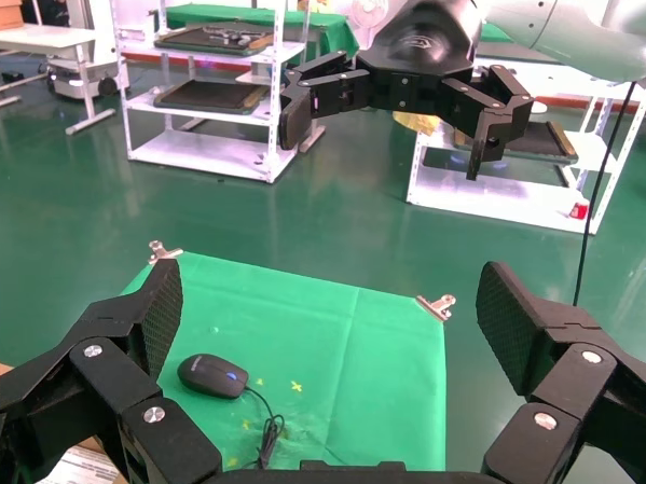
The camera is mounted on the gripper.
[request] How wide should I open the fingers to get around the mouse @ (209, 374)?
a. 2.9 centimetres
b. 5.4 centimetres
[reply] b. 5.4 centimetres
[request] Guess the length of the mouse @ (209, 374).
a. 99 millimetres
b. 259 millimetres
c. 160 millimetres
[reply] a. 99 millimetres
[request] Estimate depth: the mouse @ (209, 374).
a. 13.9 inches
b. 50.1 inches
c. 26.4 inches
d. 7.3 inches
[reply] c. 26.4 inches
